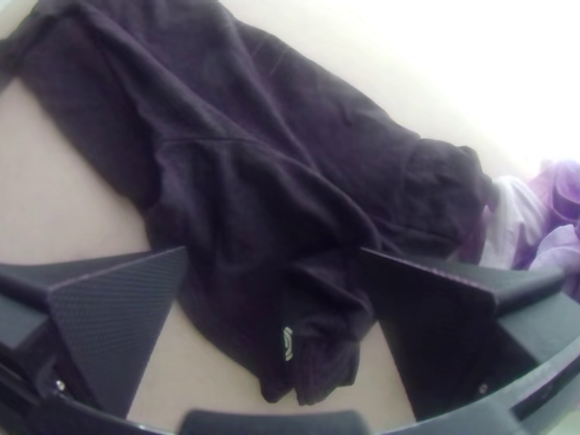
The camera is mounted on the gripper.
From this vantage point, how far off is pixel (54,206)?
18.7 cm.
Tell me which of pixel (361,37) and pixel (271,355) is more distant from the lens.
Pixel (361,37).
What's the distance to pixel (368,86) from the camera position?
24.1 cm.
How much more distant than pixel (149,201) is pixel (343,56)?
5.1 cm.
